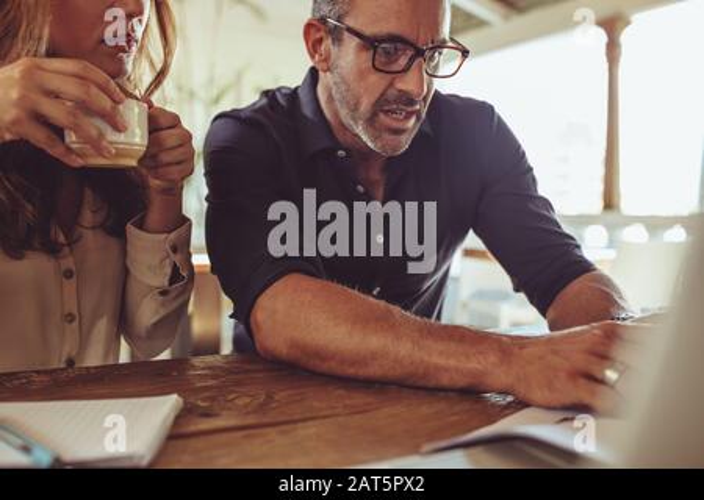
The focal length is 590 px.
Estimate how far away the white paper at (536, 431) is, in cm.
59.2
